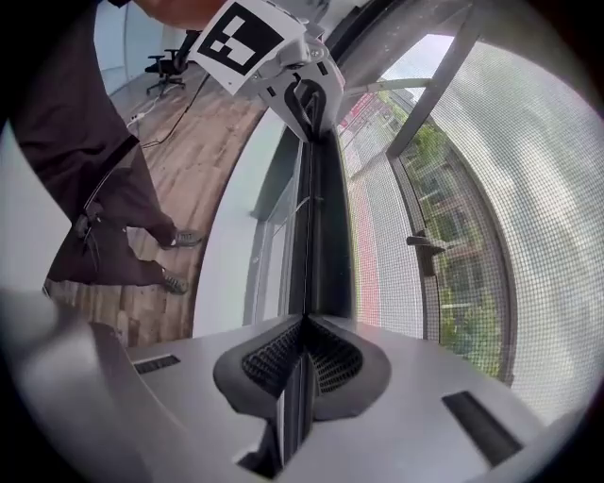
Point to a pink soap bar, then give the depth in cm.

pink soap bar not found

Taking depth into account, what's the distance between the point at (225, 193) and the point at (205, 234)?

approximately 35.4 cm

